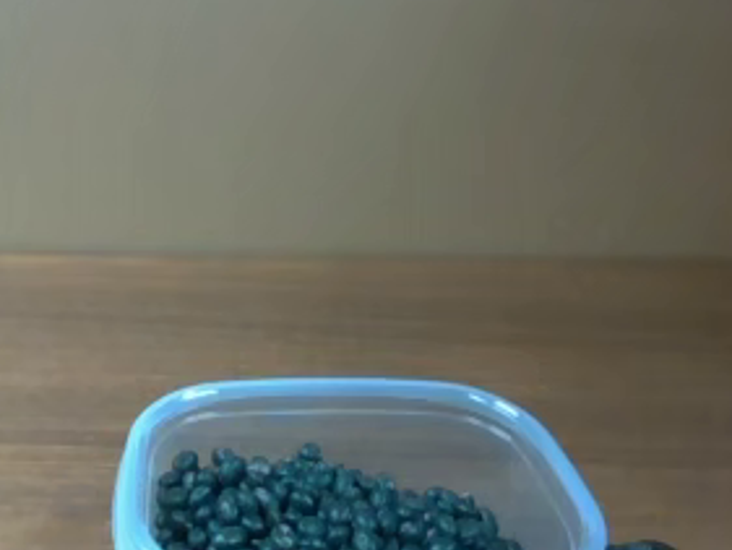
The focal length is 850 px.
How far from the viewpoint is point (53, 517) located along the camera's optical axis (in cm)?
35.7

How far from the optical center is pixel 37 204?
591 millimetres

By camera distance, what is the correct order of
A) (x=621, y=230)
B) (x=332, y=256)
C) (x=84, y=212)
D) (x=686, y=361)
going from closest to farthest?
(x=686, y=361) → (x=84, y=212) → (x=332, y=256) → (x=621, y=230)

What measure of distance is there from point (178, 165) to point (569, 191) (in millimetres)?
294

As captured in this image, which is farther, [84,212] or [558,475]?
[84,212]

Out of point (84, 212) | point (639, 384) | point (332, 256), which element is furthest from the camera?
point (332, 256)

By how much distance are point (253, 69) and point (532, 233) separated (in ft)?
0.823

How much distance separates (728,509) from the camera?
1.411ft

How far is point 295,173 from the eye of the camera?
0.622 m

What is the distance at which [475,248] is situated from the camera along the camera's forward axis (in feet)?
2.226

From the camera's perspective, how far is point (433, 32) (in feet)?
1.959

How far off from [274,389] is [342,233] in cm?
32.0

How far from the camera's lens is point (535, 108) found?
637 mm

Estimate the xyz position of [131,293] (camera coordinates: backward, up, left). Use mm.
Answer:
(-559, -12, 160)

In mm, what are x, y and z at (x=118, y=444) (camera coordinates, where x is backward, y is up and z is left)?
(-410, -85, 124)

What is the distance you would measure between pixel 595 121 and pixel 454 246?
0.439ft

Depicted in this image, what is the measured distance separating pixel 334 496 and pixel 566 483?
0.081 meters

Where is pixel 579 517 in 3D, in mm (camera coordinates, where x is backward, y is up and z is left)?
(-294, -79, -68)

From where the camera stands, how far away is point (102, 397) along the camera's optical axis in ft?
1.454

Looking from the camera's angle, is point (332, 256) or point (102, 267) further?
point (332, 256)

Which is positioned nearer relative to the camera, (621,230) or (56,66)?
(56,66)

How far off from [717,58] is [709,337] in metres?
0.203

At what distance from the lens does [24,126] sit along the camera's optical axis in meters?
0.564
